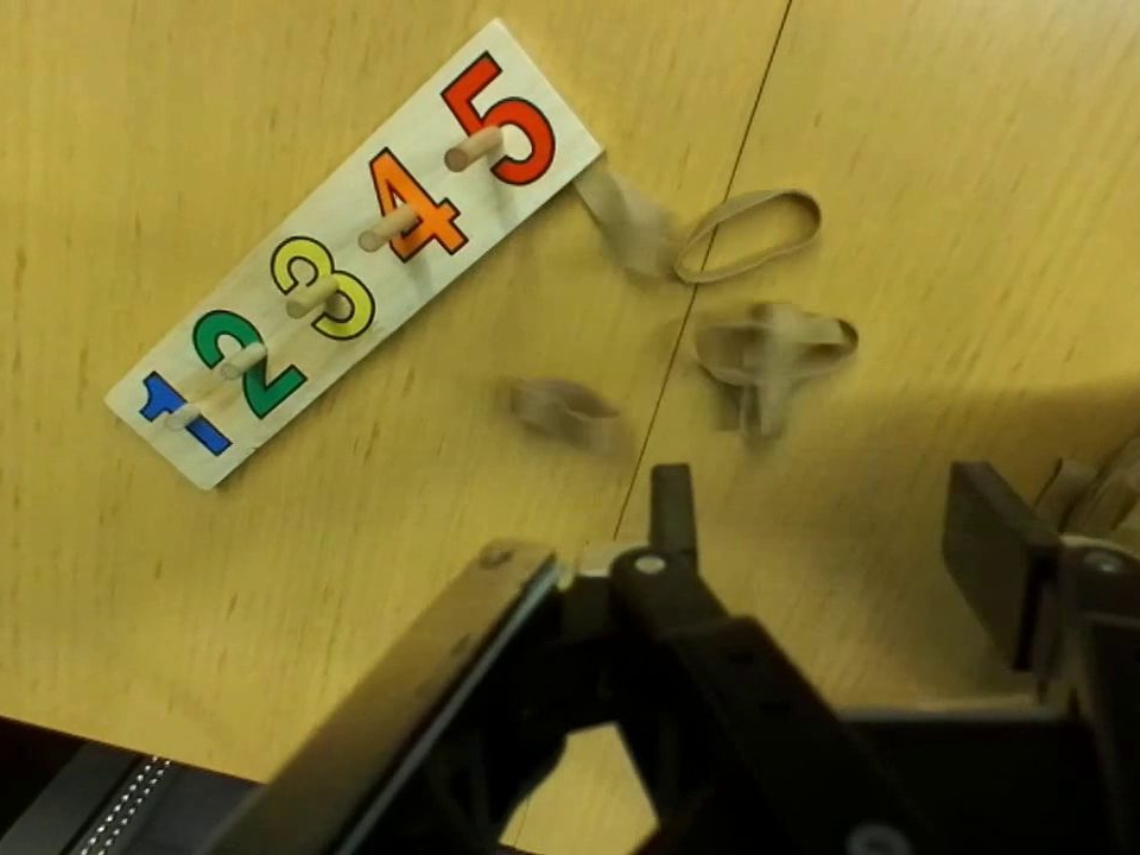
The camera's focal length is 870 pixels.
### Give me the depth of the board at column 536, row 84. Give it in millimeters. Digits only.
285

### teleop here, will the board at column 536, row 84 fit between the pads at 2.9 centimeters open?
no

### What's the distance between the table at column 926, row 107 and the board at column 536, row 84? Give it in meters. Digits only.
0.130

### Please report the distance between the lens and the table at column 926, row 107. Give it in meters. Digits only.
0.291

